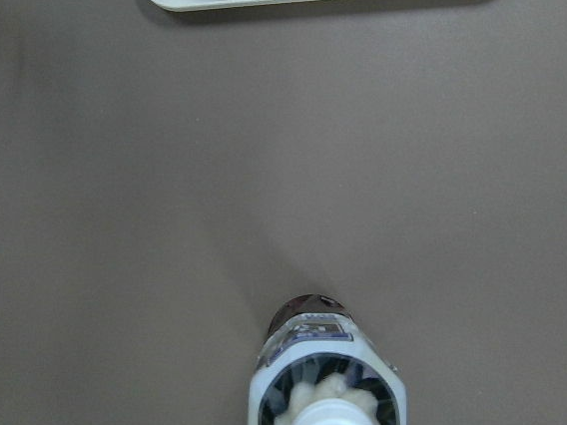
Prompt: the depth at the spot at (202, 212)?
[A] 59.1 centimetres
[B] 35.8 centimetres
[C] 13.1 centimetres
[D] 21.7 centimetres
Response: B

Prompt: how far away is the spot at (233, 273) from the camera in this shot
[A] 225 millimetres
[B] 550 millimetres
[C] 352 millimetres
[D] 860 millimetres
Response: C

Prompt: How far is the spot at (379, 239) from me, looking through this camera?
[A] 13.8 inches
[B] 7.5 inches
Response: A

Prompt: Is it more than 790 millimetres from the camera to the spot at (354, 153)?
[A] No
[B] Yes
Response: A

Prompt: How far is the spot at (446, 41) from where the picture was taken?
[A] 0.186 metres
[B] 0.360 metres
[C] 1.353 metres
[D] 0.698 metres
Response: B

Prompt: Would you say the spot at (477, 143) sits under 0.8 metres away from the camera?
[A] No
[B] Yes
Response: B

